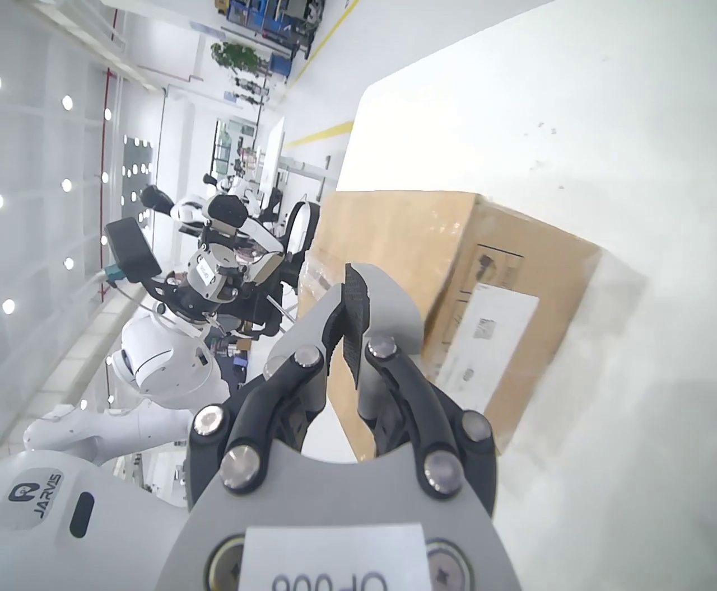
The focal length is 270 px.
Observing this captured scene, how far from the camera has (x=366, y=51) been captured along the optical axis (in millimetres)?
2199

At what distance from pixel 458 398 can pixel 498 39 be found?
0.456m

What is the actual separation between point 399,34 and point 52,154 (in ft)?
19.136

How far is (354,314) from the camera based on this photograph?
11.1 centimetres

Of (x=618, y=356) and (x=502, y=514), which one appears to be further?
(x=502, y=514)

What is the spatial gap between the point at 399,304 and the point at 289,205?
3.960 m

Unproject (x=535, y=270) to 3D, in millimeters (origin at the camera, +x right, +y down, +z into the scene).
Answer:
(137, -13, 188)

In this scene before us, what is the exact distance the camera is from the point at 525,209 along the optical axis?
0.938ft

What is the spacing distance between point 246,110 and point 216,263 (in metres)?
7.288

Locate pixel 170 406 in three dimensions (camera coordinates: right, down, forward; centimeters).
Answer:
(-26.5, 17.9, 39.9)

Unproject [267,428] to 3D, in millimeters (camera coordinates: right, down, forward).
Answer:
(-19, 35, 66)

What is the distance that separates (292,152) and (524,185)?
178.54 inches

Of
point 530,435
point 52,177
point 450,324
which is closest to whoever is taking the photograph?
point 450,324

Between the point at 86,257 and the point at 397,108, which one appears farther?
the point at 86,257

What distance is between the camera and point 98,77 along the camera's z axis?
4747mm

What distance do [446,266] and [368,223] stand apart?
11.6 cm

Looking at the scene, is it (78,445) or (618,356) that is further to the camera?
(78,445)

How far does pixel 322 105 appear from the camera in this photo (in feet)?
10.478

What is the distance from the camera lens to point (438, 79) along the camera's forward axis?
446mm

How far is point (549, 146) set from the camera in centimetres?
26.4

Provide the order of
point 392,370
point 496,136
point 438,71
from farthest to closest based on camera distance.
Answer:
point 438,71, point 496,136, point 392,370

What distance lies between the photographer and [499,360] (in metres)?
0.213

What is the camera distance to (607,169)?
215mm
